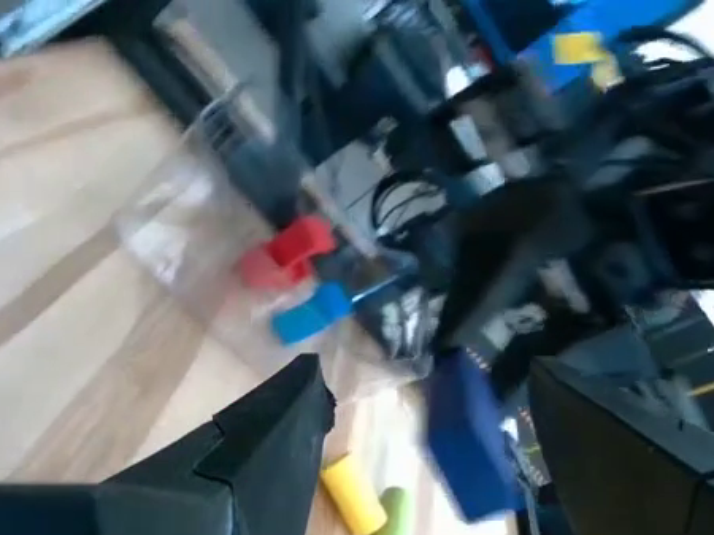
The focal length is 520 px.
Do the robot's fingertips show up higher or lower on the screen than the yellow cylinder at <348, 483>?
higher
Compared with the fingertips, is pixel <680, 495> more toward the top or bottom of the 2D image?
bottom
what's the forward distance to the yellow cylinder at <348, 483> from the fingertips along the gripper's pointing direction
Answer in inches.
8.9 inches
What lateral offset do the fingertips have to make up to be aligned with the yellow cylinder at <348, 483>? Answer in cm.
left 4.2 centimeters
